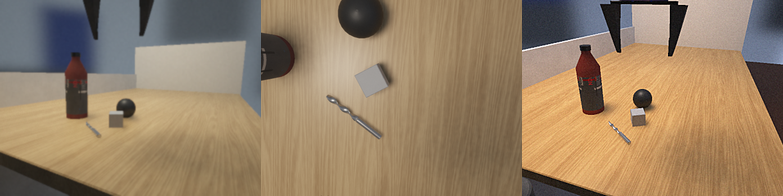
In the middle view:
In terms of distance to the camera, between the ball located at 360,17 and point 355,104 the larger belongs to point 355,104.
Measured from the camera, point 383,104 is 15.1 inches away.
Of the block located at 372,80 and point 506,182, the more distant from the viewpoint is point 506,182.
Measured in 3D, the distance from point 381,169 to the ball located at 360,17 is 10.0 inches.
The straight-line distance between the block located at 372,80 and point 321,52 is 4.0 inches.
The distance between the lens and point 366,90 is 13.4 inches.
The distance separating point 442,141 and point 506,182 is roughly 5.3 inches.
